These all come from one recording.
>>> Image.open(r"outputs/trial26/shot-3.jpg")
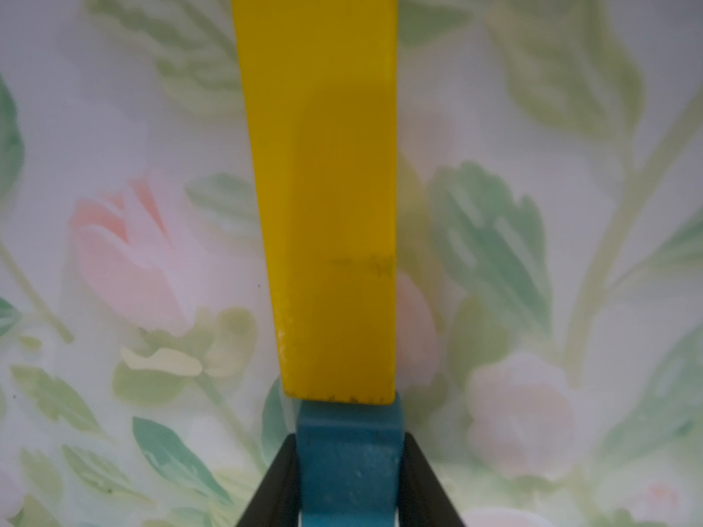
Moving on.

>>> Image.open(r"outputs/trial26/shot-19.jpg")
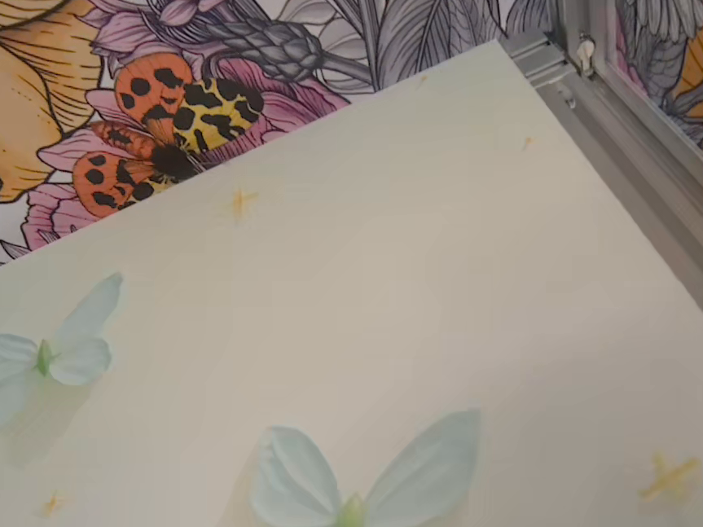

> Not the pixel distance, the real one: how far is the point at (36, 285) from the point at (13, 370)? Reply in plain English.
The point at (36, 285) and the point at (13, 370) sit about 6.8 cm from each other.
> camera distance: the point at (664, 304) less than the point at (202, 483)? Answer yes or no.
Yes.
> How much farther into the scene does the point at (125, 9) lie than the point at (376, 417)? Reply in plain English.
Relative to the point at (376, 417), the point at (125, 9) is further back by 13.9 cm.
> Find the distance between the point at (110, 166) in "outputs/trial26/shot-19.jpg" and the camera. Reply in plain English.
Measured from the camera, the point at (110, 166) in "outputs/trial26/shot-19.jpg" is 44.4 cm away.
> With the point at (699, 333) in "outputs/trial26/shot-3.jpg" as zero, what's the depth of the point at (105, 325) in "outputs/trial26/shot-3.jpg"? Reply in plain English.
The distance from the camera to the point at (105, 325) in "outputs/trial26/shot-3.jpg" minus the distance to the point at (699, 333) in "outputs/trial26/shot-3.jpg" comes out to 2.2 cm.
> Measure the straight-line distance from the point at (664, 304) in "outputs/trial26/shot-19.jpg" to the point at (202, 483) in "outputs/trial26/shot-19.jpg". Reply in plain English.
distance from the point at (664, 304) in "outputs/trial26/shot-19.jpg" to the point at (202, 483) in "outputs/trial26/shot-19.jpg" is roughly 22.2 cm
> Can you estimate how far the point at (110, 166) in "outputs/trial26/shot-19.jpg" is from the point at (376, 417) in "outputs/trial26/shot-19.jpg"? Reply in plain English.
The distance of the point at (376, 417) in "outputs/trial26/shot-19.jpg" from the point at (110, 166) in "outputs/trial26/shot-19.jpg" is about 29.5 cm.
